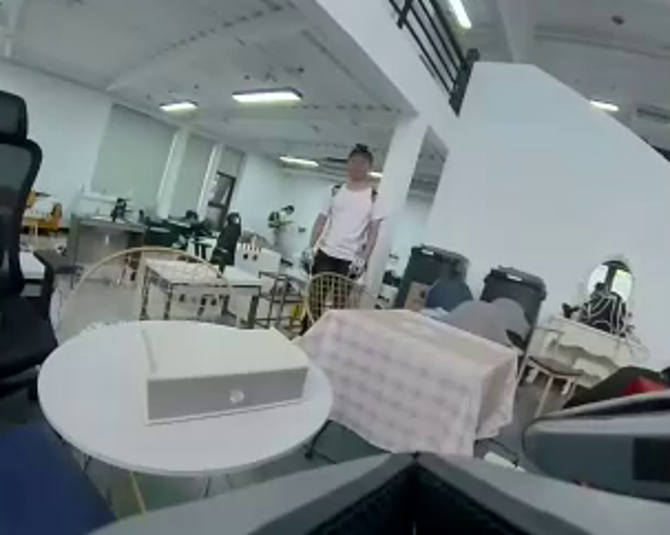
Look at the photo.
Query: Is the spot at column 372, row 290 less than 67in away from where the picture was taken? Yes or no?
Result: no
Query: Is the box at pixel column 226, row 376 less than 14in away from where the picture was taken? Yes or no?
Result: no
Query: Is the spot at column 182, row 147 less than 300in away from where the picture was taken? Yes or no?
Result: yes
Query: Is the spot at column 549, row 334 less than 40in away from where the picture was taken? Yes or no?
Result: no
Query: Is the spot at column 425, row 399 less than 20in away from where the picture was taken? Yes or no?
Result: no
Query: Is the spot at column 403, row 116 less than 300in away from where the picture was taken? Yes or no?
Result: yes
